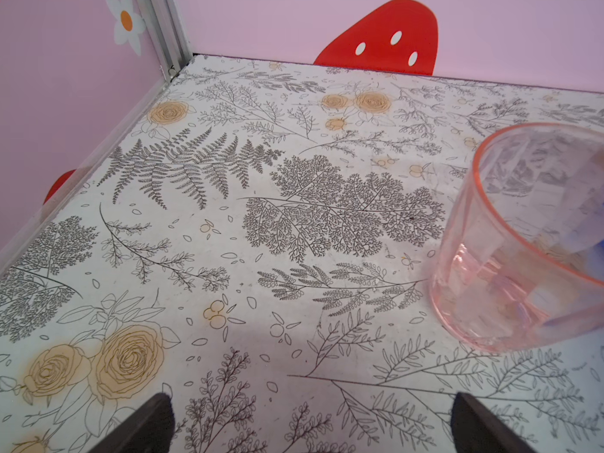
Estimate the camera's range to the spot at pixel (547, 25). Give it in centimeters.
32.1 centimeters
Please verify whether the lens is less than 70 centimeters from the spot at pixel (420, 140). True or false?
true
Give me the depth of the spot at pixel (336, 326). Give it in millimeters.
171 millimeters
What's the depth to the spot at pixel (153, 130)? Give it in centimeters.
29.9 centimeters
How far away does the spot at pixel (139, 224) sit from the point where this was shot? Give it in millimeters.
226 millimeters
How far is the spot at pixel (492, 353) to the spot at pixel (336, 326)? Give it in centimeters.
9.0 centimeters
